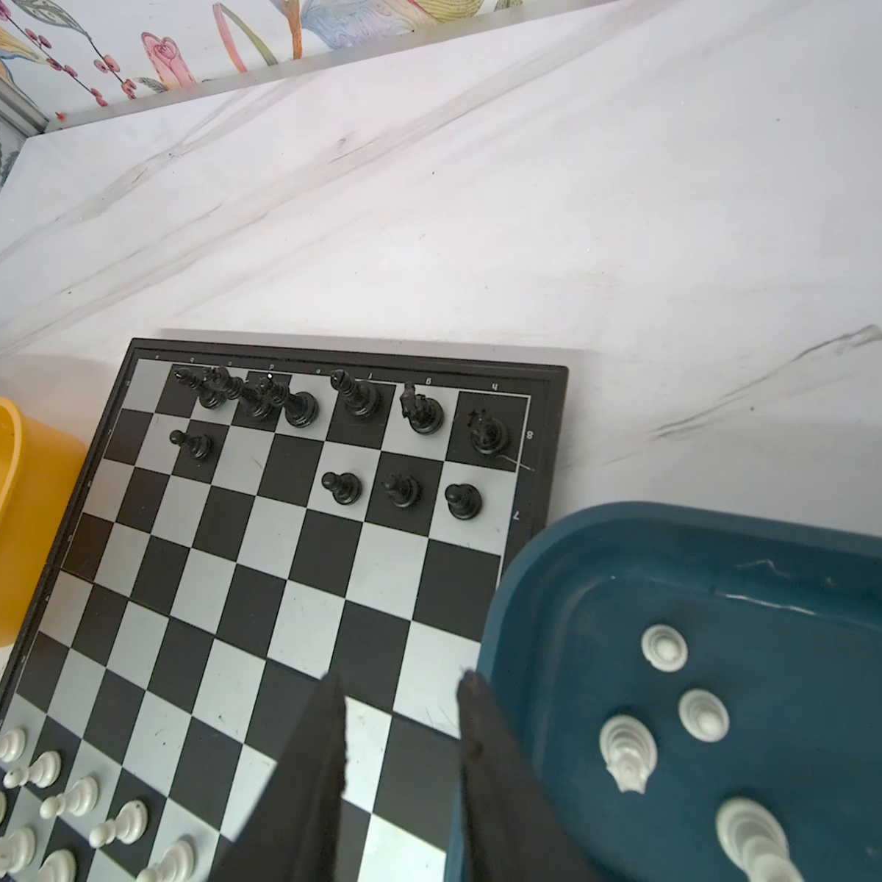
- Using clock directions with 12 straight ahead, is the board at pixel (220, 586) nearer 3 o'clock or 9 o'clock for someone behind the camera facing the same way?
A) 3 o'clock B) 9 o'clock
- B
- Counting everything to the gripper's right as seen by the camera, is the white pawn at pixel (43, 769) one of the things counted?
A) no B) yes
- A
- If the robot turns its camera a little to the right, does the white pawn move toward the middle of the view?
A) no B) yes
- A
